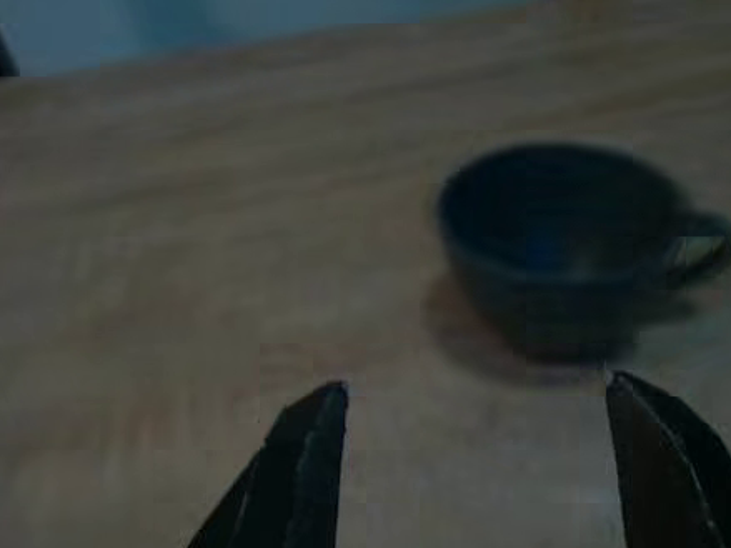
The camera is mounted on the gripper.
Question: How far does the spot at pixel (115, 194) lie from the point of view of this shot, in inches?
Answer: 16.2 inches

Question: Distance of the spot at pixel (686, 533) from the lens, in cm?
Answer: 7.3 centimetres

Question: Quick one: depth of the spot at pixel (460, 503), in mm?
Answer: 222 millimetres

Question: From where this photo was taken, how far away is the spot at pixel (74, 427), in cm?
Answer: 27.6 centimetres

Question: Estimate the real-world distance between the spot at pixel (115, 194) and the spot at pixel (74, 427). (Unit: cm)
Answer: 17.5 centimetres

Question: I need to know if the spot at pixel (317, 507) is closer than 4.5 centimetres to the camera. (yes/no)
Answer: no

